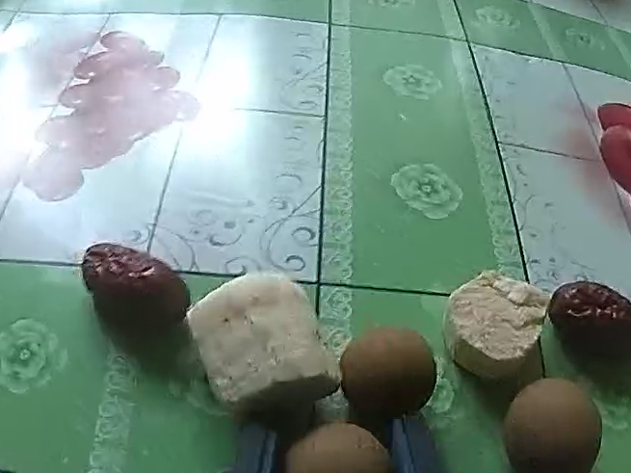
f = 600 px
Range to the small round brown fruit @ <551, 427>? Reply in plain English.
Estimated at 0.122 m.
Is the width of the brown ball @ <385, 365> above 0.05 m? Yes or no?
no
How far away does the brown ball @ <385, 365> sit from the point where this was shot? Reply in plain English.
Around 0.124 m.
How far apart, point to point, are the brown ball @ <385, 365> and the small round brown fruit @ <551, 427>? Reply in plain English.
Estimated: 0.039 m.
